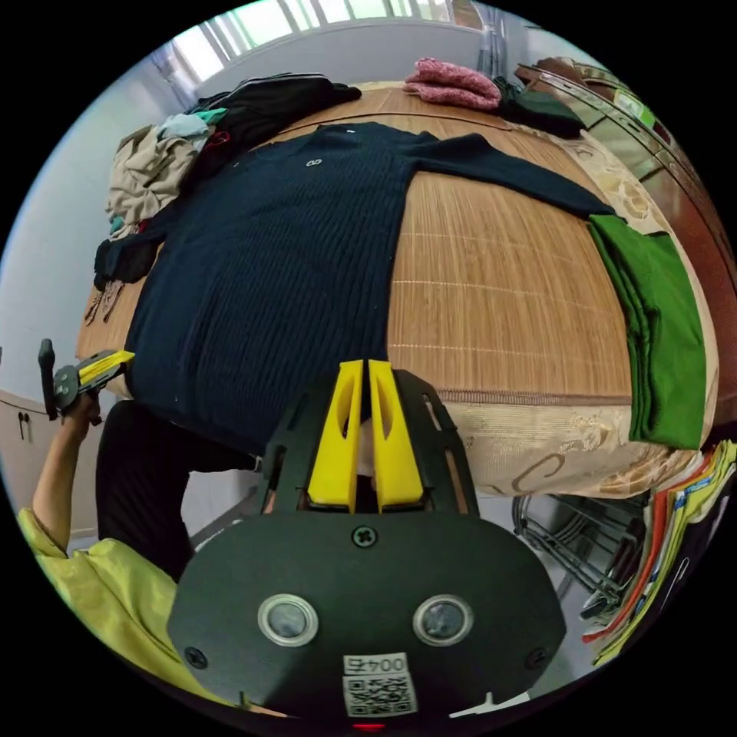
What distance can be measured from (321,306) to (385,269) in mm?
101

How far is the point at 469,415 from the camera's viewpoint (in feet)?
0.737

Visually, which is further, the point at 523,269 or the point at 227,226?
the point at 227,226

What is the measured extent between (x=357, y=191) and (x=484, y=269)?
273mm

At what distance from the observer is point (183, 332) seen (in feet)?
1.007

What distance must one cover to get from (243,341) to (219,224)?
0.372 meters

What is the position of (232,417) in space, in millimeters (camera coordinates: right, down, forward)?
(-195, 66, 277)

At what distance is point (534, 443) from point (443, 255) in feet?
0.937

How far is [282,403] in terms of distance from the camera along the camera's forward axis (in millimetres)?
258

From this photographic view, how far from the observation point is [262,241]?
12.93 inches

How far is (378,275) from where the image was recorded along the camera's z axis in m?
0.269

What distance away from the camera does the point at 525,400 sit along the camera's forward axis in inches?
8.52

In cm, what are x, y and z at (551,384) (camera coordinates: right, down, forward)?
(24.2, 1.5, 21.4)

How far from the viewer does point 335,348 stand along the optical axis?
0.261 m

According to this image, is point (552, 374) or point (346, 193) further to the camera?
point (346, 193)

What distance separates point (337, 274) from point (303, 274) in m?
0.055

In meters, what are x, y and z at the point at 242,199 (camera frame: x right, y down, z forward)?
(-0.314, -0.443, 0.384)

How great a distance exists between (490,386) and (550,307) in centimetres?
16.6

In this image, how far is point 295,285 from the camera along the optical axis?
0.292 m

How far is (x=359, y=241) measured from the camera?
28.9 centimetres
